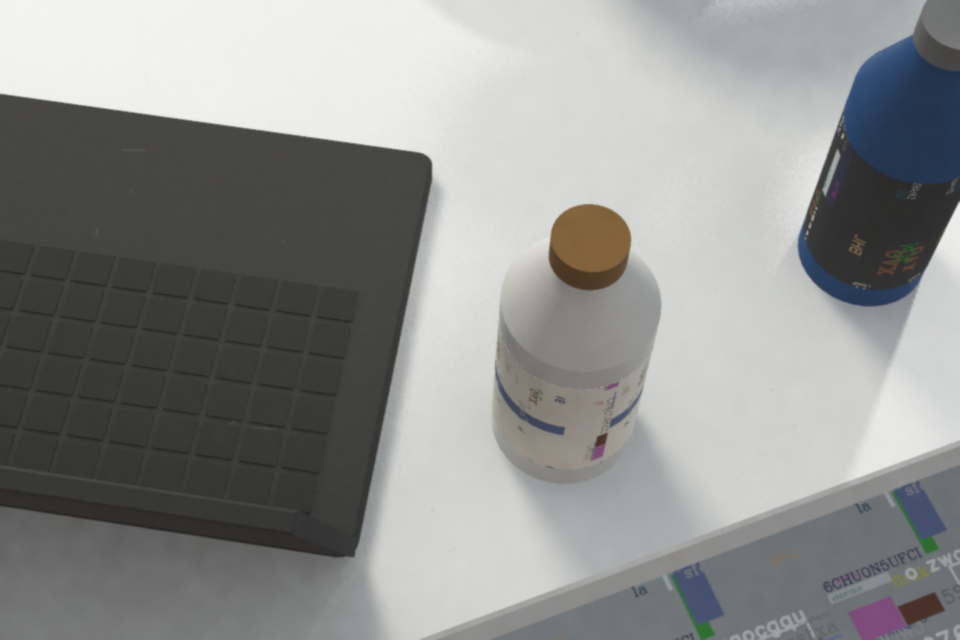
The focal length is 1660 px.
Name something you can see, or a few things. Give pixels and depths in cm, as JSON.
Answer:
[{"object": "bottle", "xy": [573, 348], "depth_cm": 63.3}]

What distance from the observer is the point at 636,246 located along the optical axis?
2.594 feet

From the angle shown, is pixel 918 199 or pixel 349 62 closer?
pixel 918 199

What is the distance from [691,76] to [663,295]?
13.2 cm

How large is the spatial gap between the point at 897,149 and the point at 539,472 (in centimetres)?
20.3

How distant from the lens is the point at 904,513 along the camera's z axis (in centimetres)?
141.9

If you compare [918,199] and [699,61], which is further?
[699,61]

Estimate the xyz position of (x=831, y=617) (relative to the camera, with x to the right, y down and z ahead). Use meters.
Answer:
(0.290, 0.246, 1.371)

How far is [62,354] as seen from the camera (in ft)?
2.421

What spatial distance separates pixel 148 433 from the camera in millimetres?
720

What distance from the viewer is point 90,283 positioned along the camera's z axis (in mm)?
757

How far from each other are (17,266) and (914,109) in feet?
1.318

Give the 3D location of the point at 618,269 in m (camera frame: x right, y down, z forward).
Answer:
(0.051, -0.019, 0.613)

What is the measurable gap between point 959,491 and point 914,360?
0.713 m

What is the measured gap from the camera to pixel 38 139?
0.797 meters

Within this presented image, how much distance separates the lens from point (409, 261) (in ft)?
2.523

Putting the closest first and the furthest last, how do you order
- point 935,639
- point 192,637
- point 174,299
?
point 192,637 < point 174,299 < point 935,639

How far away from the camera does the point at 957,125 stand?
0.669m
